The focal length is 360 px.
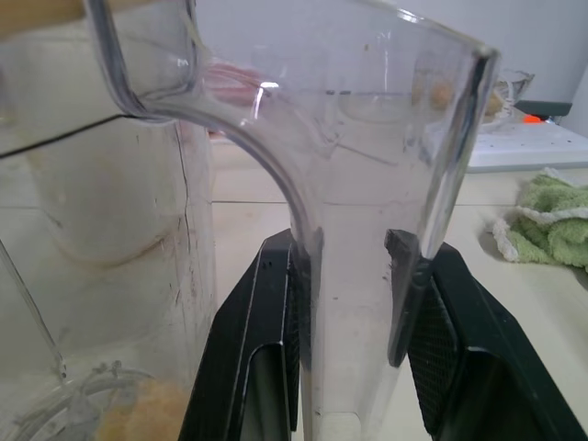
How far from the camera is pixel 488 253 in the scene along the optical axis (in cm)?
28.8

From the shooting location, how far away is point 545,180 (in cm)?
32.5

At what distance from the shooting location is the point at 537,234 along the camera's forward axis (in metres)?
0.28

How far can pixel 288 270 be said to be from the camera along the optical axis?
0.220 feet

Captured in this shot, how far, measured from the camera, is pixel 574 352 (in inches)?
8.41

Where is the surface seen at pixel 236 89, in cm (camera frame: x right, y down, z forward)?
(-1.1, -2.8, 7.6)

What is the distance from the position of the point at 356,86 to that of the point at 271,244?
0.07 meters

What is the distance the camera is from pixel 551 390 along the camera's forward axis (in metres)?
0.06

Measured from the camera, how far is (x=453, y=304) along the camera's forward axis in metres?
0.06

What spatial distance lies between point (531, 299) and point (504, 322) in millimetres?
227

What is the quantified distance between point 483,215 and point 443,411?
1.021 ft

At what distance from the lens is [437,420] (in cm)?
6.1

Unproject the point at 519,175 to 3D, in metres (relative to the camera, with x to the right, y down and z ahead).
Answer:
(0.257, -0.052, 0.403)

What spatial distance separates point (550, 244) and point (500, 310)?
0.26 meters

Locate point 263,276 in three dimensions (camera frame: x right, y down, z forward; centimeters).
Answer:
(-0.5, 1.0, 6.6)

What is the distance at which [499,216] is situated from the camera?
0.33m
